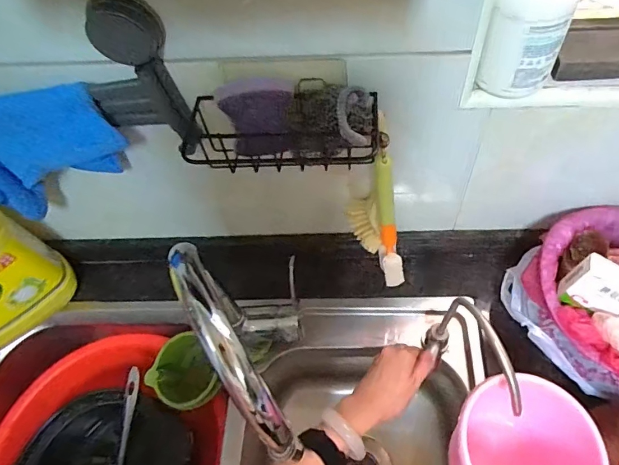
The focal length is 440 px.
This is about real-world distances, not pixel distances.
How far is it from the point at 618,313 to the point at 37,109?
645 millimetres

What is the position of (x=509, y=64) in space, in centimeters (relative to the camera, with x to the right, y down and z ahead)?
(19.2, -16.1, 39.6)

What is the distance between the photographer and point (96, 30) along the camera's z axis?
381mm

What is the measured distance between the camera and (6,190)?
0.54 m

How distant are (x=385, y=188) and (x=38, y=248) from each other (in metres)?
0.51

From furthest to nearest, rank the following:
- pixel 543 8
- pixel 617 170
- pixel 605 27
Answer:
pixel 617 170, pixel 605 27, pixel 543 8

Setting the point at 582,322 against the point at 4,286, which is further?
the point at 4,286

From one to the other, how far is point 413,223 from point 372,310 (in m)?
0.15

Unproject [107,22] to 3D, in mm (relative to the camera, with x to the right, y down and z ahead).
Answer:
(-166, -176, 380)

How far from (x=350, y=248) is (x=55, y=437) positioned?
517mm

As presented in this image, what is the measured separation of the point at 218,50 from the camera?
438 mm

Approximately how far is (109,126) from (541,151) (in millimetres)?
576

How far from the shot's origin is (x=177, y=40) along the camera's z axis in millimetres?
420

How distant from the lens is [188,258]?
0.40m

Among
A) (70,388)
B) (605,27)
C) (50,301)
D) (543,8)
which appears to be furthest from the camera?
(70,388)

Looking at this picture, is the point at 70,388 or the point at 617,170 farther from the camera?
the point at 70,388

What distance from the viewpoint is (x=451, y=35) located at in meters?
0.39

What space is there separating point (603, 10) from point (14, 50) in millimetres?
995

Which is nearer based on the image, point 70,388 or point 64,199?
point 64,199

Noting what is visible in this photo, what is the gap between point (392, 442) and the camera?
727mm

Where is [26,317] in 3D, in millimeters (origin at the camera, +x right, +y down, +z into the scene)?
(-401, 118, 693)

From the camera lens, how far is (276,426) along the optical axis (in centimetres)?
38.3

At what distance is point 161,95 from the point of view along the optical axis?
45.1 cm
